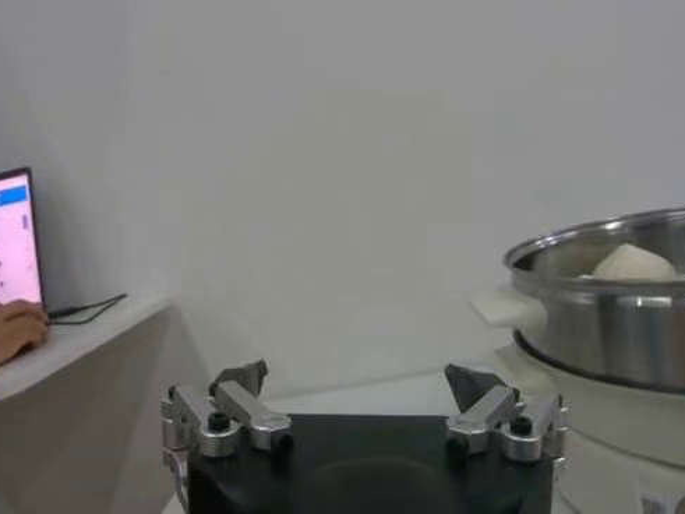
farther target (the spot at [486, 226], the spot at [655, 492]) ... the spot at [486, 226]
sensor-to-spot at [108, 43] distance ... 70.2 centimeters
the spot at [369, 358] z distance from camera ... 74.6 centimeters
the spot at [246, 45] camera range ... 68.2 centimeters
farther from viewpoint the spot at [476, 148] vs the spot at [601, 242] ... the spot at [476, 148]
